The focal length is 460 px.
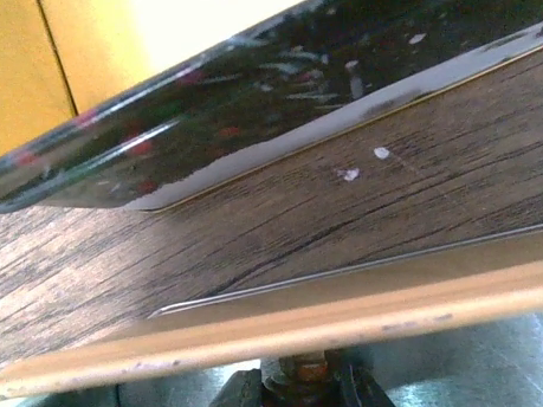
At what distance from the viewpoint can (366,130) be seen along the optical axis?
0.10m

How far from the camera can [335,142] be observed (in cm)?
10.3

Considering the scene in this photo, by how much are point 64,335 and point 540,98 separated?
12.7 cm

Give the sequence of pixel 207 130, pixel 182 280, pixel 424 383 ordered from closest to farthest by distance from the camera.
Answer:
pixel 207 130 → pixel 424 383 → pixel 182 280

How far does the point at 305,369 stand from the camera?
0.09 meters

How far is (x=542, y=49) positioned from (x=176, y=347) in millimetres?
88

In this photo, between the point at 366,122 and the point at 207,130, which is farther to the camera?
the point at 366,122

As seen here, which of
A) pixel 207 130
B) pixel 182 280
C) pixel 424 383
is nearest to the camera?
pixel 207 130

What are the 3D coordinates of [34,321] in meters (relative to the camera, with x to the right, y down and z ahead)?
(-0.064, 0.032, 0.125)

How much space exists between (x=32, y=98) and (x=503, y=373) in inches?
4.54

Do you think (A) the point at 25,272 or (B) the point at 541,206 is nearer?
(B) the point at 541,206

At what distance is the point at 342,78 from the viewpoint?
0.07 meters

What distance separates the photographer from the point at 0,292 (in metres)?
0.13

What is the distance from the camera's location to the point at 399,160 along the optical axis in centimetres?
9.9

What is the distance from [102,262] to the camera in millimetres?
120

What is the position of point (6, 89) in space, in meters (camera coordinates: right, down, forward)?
(-0.054, -0.023, 0.098)

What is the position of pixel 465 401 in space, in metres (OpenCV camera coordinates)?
(0.040, 0.040, 0.090)

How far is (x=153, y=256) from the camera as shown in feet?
0.38

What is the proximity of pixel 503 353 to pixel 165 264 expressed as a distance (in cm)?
7.8

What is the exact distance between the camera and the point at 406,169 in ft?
0.32

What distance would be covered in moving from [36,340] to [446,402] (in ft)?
0.35
